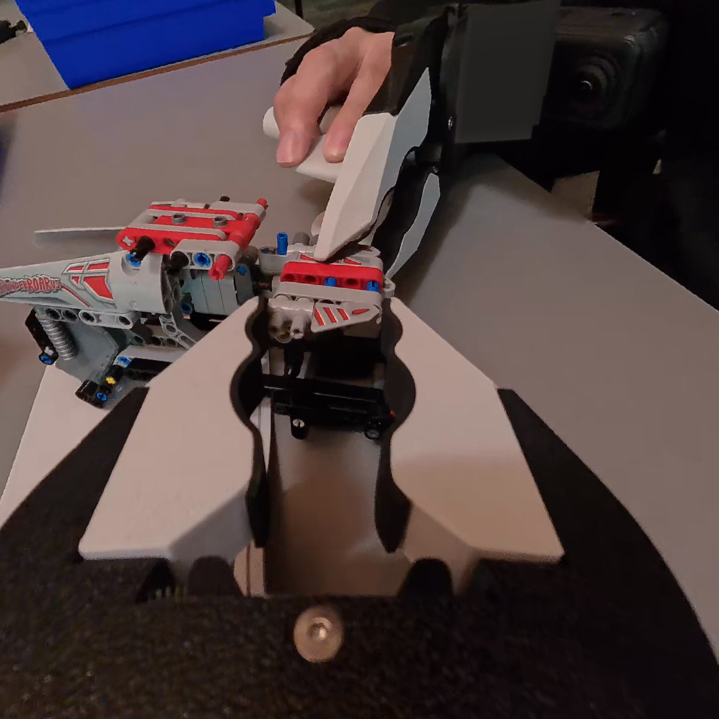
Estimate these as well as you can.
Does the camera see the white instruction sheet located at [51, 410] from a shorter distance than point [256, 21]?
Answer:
yep
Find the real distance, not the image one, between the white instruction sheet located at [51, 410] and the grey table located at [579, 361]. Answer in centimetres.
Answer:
27.5cm
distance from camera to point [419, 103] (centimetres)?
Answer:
18.3cm
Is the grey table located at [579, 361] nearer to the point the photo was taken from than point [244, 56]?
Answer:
yep
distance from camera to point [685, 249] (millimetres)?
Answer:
271mm
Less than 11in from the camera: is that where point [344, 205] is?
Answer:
yep
